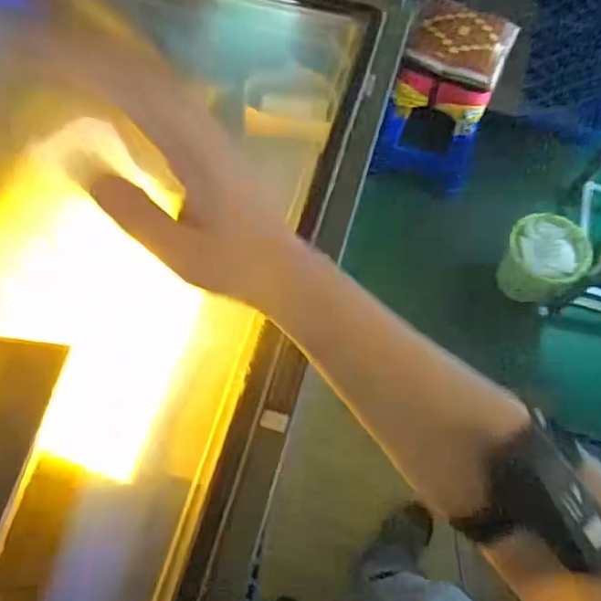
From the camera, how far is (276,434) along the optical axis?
2.059 ft

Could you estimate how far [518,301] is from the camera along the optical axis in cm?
181.9

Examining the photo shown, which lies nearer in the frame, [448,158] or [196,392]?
[196,392]

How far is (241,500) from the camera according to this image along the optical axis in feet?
1.94

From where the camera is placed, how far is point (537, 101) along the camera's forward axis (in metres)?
2.17

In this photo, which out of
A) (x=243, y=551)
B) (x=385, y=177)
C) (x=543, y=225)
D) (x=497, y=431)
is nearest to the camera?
(x=497, y=431)

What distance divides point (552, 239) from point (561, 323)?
307 millimetres

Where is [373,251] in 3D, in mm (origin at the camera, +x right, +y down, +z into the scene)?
(292, -193, 2066)

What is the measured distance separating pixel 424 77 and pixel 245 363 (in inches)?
55.31

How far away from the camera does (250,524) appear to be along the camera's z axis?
0.58 metres

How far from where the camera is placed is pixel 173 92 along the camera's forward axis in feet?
3.30

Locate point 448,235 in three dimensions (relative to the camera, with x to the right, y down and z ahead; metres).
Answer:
(0.576, -0.250, 1.993)

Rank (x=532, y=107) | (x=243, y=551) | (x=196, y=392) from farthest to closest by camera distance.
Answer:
(x=532, y=107)
(x=196, y=392)
(x=243, y=551)

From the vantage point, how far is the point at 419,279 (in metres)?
2.07

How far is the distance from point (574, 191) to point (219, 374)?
192.7 cm

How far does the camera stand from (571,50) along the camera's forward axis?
2007 mm

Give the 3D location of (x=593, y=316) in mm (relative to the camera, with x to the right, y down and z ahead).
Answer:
(987, 57, 1711)

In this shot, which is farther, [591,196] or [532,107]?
[532,107]

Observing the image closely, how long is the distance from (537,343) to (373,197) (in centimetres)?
81.9

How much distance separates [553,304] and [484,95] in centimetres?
74.7

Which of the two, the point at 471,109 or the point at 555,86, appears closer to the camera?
the point at 471,109

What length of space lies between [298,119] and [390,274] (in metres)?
1.07

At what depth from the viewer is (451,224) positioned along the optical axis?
77.62 inches
